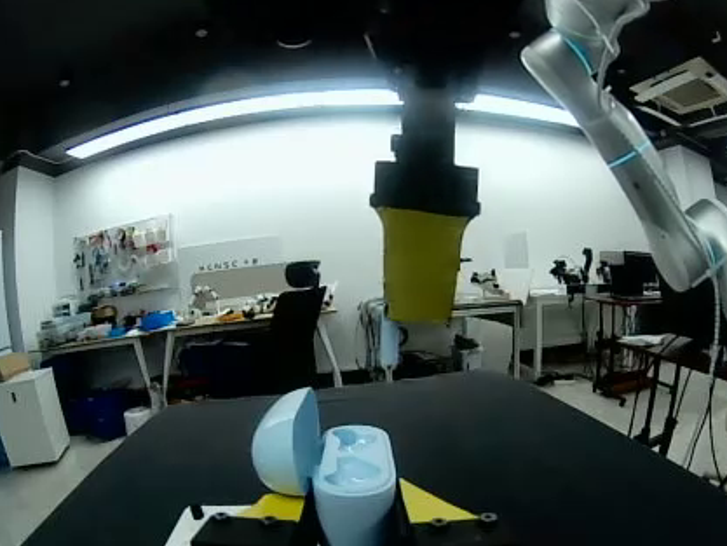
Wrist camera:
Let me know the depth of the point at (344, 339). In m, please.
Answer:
3.06 m
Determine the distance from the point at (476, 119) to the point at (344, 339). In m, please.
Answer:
2.43 m
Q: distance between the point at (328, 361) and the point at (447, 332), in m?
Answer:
1.07 m
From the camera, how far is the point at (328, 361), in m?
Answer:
3.02 m
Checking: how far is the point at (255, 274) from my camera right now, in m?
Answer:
3.00 m
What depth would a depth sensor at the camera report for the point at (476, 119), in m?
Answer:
3.25 m
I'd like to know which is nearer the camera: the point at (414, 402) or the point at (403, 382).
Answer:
The point at (414, 402)
